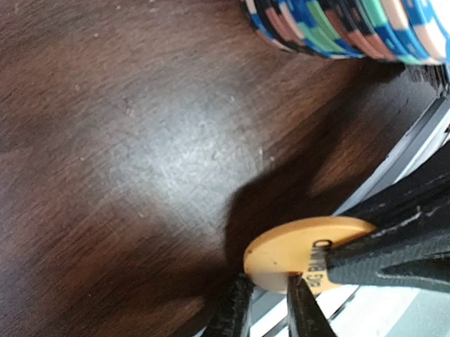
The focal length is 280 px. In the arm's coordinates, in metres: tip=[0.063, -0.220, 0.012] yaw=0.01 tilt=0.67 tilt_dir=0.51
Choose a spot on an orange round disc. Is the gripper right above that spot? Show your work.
Orange round disc: at (294, 248)
Going straight down, the gripper lands at: (260, 280)
Error right in the picture ≈ -0.001 m
Error up in the picture ≈ 0.024 m
Picture right, in the arm's axes = (cos(yaw), sin(yaw)) = (cos(0.01), sin(0.01)) = (1.000, 0.010)
Picture up, in the arm's axes = (-sin(yaw), cos(yaw)) = (-0.010, 1.000)
Move = error right * picture right + error up * picture up = -0.001 * (1.000, 0.010) + 0.024 * (-0.010, 1.000) = (-0.001, 0.024) m
New position = tip + move = (0.063, -0.220) + (-0.001, 0.024) = (0.062, -0.196) m
Length of the move = sqrt((-0.001)^2 + 0.024^2) = 0.024 m
Lined up (within 0.02 m)? 0.024 >= 0.02, so no
